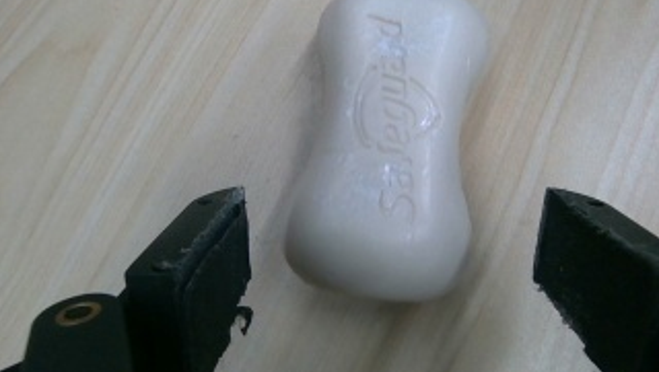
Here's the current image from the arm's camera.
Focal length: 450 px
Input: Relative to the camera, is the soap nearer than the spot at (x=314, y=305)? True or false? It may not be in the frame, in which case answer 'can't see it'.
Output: true
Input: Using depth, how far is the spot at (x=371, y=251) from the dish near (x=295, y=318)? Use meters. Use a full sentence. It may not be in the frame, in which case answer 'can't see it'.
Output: can't see it
